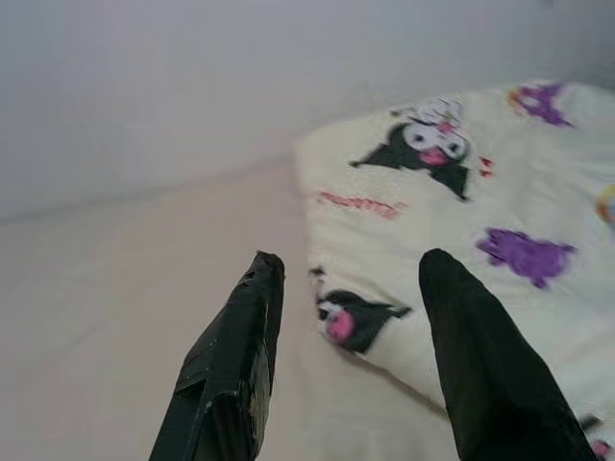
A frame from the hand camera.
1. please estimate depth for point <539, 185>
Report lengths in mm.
Approx. 604 mm
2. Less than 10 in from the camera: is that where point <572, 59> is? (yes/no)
No
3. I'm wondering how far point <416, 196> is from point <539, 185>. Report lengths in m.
Approx. 0.187 m
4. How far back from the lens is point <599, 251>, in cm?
Approx. 48.6 cm
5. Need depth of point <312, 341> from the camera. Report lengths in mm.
Approx. 532 mm
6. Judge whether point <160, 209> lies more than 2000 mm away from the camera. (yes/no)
No
